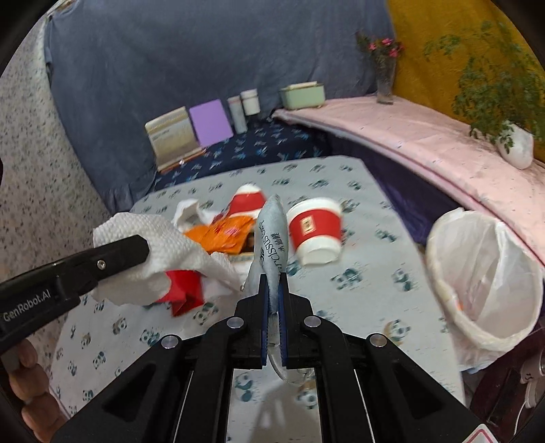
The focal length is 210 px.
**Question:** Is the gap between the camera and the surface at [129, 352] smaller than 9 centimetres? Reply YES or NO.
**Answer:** NO

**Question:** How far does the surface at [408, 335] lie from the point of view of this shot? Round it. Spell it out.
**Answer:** seventeen centimetres

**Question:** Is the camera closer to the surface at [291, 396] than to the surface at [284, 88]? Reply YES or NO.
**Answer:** YES

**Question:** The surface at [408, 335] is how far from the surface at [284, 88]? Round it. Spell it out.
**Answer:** one hundred eleven centimetres

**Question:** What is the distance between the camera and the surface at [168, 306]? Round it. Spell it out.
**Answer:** twenty-six centimetres

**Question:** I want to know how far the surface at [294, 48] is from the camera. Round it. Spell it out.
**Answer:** seventy-six centimetres

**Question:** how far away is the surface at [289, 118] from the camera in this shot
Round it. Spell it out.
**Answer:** eighty-four centimetres

